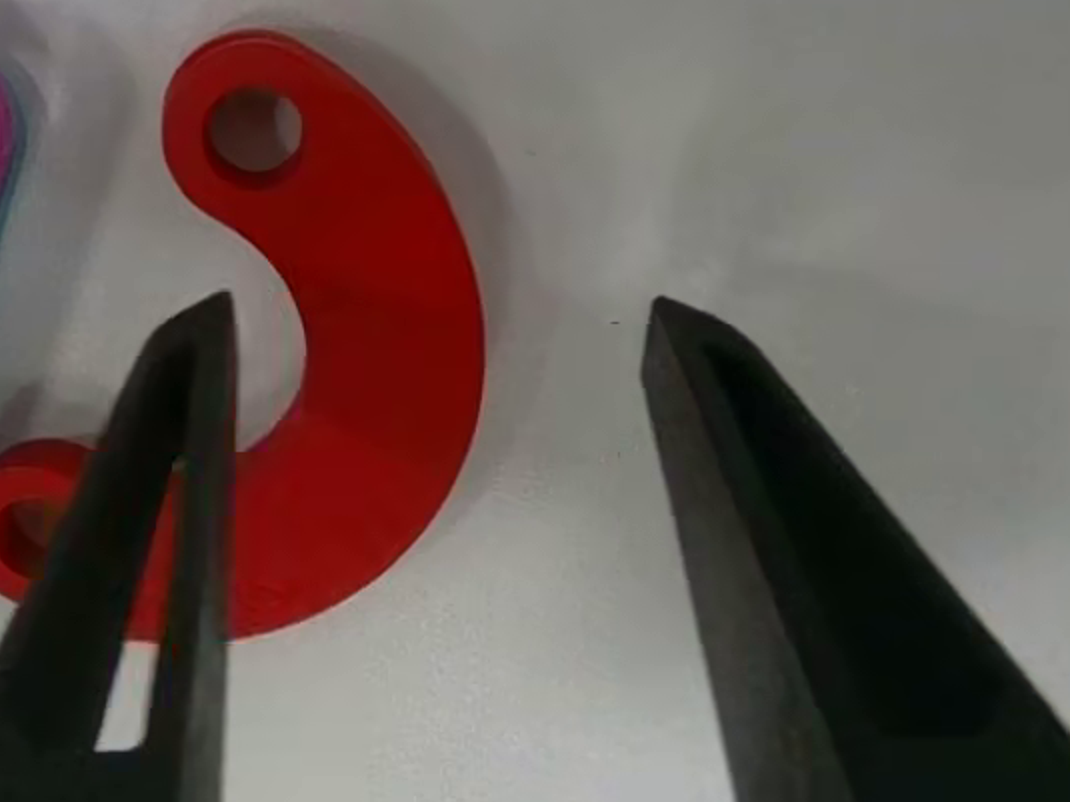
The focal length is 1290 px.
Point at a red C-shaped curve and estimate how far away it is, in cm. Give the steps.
Position in the image: (341, 481)
Edges: (297, 42), (370, 581)
Apparent size = sqrt((370 - 297)^2 + (581 - 42)^2) = 544 px
True size: about 5.7 cm
Depth = focal length * true size / apparent size = 1290 * 5.7 / 544 = 13.5 cm
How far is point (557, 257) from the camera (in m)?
0.13
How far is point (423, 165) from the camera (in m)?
0.12
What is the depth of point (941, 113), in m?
0.12
